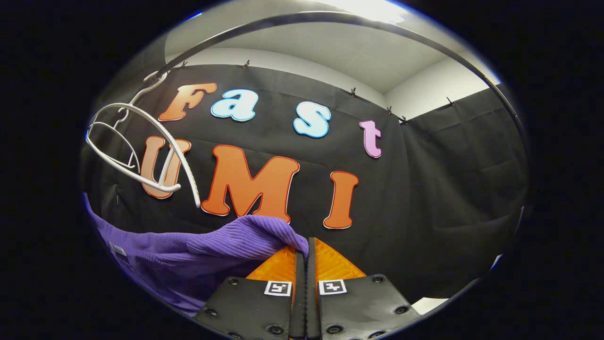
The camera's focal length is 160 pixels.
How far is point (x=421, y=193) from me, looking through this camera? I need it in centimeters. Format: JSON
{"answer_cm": 91.1}
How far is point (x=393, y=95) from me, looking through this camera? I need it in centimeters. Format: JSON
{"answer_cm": 206.3}
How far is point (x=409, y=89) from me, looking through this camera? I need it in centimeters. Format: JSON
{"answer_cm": 171.4}
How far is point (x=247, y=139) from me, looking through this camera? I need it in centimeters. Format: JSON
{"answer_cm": 61.6}
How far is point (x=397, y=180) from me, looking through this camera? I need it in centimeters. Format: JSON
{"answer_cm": 89.5}
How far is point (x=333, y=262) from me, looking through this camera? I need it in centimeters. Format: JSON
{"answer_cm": 9.4}
